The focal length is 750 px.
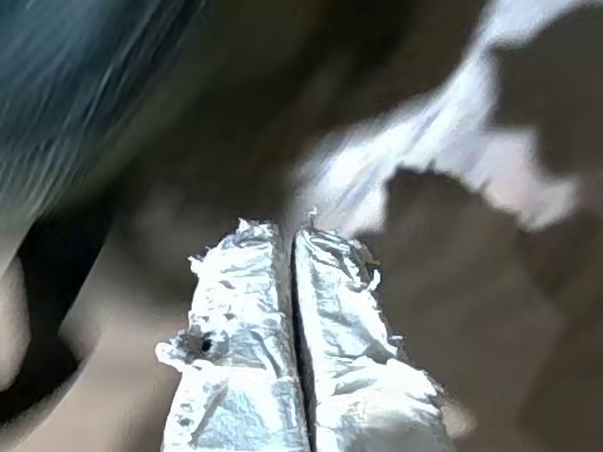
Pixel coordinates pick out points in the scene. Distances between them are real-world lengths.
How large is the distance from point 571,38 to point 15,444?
25.7 cm

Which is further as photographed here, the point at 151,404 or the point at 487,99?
the point at 151,404

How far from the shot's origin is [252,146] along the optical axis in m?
0.254

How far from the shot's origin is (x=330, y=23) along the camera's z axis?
242 millimetres

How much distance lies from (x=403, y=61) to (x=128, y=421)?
0.555 feet

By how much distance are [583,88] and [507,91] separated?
21mm

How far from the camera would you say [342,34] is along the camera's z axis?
0.241 metres

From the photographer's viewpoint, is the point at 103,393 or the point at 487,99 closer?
the point at 487,99

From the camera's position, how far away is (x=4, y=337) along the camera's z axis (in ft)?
0.970

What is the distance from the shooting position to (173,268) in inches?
10.66

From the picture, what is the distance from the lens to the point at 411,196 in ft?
0.810

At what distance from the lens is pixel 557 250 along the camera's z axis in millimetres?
242

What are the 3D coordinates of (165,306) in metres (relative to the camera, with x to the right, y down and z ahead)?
(-0.051, 0.030, 0.275)

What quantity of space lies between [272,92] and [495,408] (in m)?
0.130

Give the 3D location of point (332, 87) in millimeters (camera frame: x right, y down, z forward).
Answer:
(9, -43, 245)

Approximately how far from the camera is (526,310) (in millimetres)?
248

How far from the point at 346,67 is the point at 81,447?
183 millimetres

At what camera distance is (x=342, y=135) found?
0.811ft

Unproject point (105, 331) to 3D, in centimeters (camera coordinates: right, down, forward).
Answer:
(-7.7, 4.1, 28.3)

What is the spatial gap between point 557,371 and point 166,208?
14.2 centimetres
